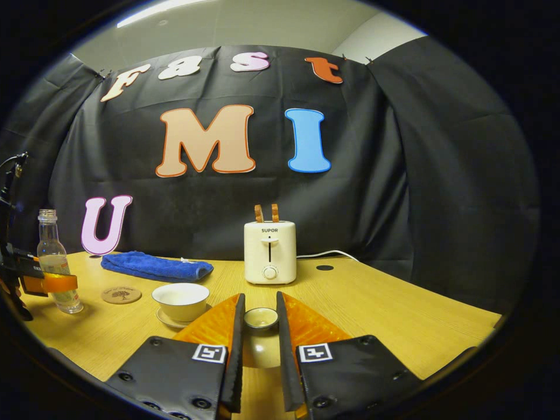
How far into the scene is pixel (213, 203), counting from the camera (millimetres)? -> 660
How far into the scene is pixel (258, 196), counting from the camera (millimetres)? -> 678
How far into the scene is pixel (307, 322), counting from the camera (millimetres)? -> 91
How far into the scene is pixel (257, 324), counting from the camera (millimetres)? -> 104
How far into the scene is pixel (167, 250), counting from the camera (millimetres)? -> 651
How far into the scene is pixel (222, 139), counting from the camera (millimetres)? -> 643
